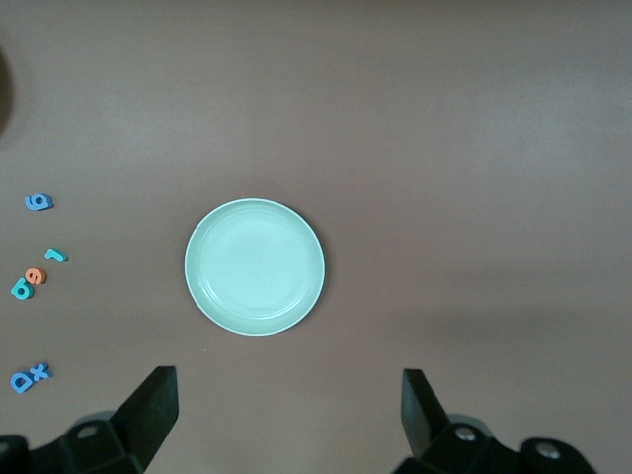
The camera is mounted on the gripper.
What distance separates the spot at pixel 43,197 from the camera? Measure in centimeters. About 55.1 centimeters.
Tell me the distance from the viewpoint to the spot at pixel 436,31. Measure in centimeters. About 51.3 centimeters.
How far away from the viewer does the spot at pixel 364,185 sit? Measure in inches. About 21.5 inches.
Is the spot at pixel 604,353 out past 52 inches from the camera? No.
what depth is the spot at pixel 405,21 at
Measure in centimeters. About 51.3 centimeters.
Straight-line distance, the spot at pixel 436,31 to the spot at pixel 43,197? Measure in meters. About 0.603 meters.
